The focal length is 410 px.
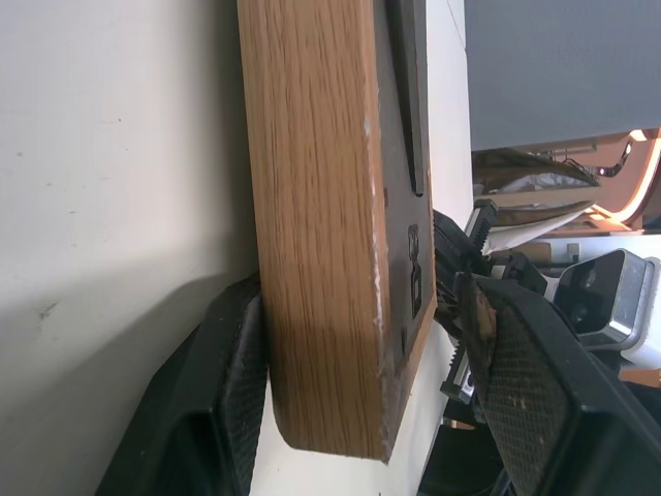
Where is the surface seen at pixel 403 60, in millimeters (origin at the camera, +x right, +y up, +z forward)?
(20, 51, 110)

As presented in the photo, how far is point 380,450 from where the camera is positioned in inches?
3.12

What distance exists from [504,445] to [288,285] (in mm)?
53

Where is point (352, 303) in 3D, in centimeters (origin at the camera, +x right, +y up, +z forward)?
(0.4, -1.0, 7.7)

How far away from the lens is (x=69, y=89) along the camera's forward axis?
0.211 feet

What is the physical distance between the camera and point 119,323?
0.232 ft

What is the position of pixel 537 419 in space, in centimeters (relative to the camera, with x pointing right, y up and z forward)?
(3.3, -2.8, 6.6)

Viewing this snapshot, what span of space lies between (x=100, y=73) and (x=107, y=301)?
3.9 centimetres

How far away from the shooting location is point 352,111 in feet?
0.247

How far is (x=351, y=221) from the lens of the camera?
0.249ft

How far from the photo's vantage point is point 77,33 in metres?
0.065

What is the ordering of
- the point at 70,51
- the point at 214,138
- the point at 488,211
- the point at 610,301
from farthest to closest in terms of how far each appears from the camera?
1. the point at 488,211
2. the point at 610,301
3. the point at 214,138
4. the point at 70,51

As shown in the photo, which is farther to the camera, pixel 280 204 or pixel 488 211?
pixel 488 211

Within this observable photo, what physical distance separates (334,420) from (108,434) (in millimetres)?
41

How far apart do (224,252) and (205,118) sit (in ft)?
0.097

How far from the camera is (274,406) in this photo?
0.088 m

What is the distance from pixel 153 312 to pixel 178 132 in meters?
0.036

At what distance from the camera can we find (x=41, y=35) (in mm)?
61

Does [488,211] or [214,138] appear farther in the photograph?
[488,211]

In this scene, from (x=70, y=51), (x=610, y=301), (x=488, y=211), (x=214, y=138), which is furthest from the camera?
(x=488, y=211)

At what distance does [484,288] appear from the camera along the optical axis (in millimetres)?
85

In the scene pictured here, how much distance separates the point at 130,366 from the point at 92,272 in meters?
0.018

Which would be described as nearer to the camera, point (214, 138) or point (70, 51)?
point (70, 51)
